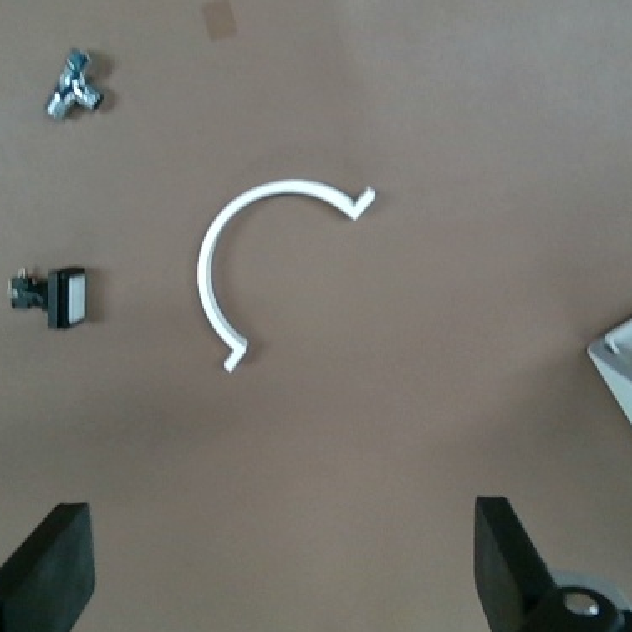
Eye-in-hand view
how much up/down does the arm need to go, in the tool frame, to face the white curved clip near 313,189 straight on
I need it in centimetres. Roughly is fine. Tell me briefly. Estimate: 9 cm up.
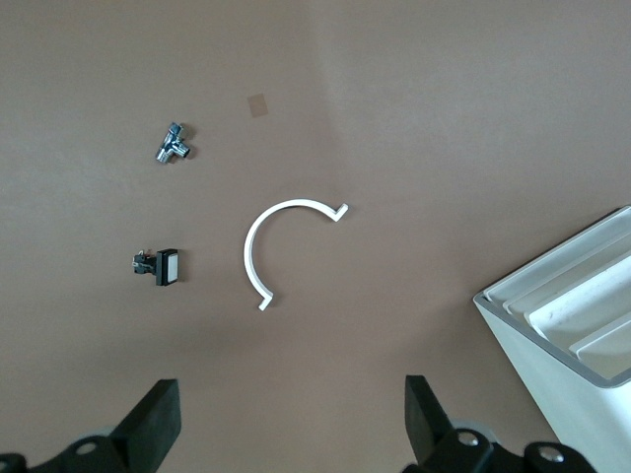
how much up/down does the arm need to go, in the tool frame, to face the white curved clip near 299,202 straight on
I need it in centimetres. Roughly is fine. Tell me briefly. Estimate: 8 cm up.
